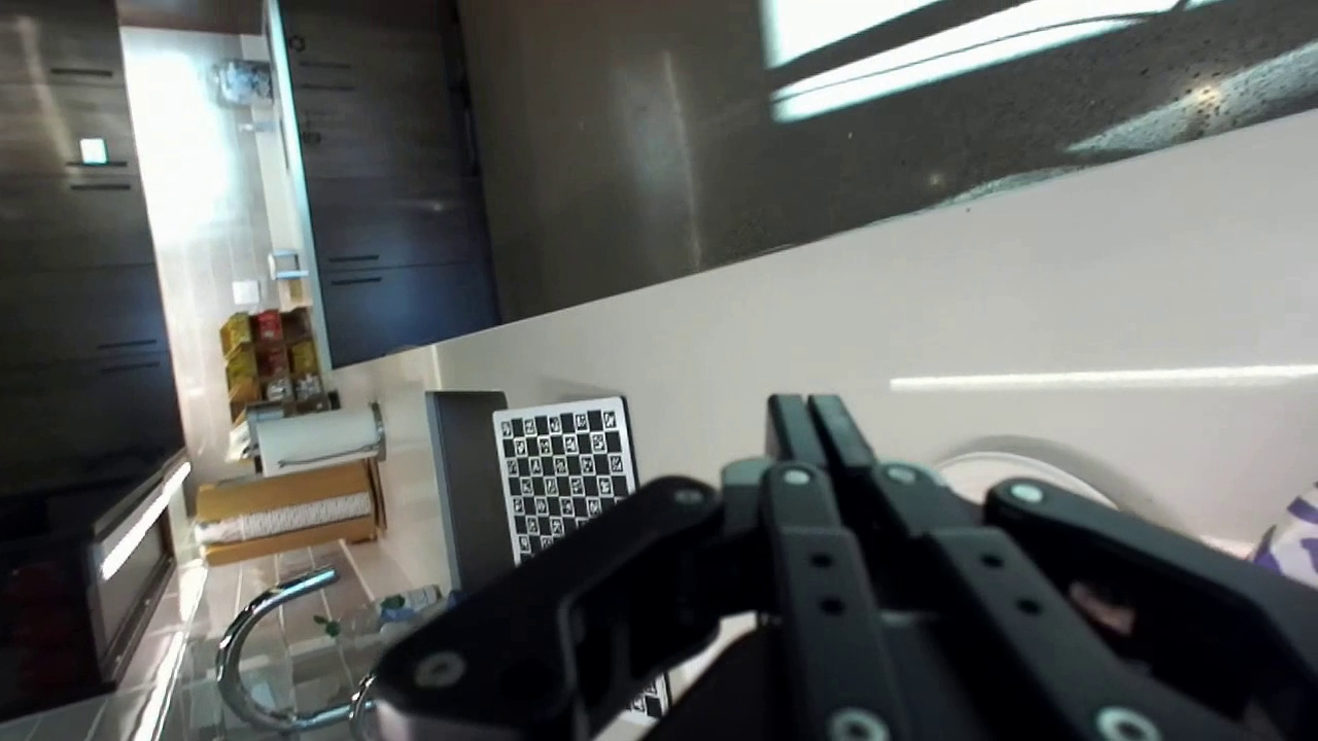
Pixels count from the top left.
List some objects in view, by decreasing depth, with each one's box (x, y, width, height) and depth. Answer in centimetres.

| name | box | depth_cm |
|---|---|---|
| dark kitchen cabinet | [0, 174, 154, 99] | 288.3 |
| dark kitchen cabinet | [0, 0, 125, 89] | 288.2 |
| dark kitchen cabinet | [0, 264, 168, 101] | 286.4 |
| dark kitchen cabinet | [0, 84, 138, 92] | 285.0 |
| dark kitchen cabinet | [0, 352, 181, 118] | 281.8 |
| dark kitchen cabinet | [293, 84, 172, 95] | 270.1 |
| dark kitchen cabinet | [286, 15, 159, 74] | 267.0 |
| dark kitchen cabinet | [308, 179, 178, 92] | 266.7 |
| dark kitchen cabinet | [321, 261, 176, 105] | 266.1 |
| cardboard box | [197, 459, 189, 106] | 232.8 |
| paper towel roll | [252, 403, 132, 74] | 218.3 |
| plastic bottle | [313, 585, 138, 65] | 146.6 |
| black and white checkerboard | [493, 397, 176, 321] | 72.7 |

